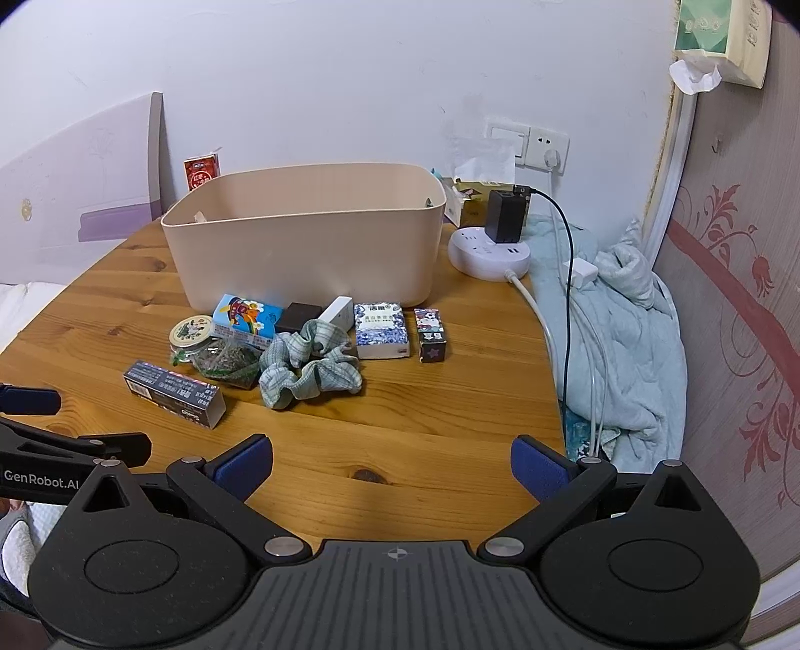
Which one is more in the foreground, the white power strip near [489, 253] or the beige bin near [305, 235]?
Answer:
the beige bin
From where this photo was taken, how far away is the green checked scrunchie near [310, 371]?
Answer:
around 27.7 cm
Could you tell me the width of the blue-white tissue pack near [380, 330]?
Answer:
around 4.7 cm
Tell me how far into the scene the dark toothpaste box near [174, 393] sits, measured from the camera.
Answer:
around 26.7 cm
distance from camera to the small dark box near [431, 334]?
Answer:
around 33.6 cm
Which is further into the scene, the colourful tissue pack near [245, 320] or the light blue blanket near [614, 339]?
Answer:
the light blue blanket
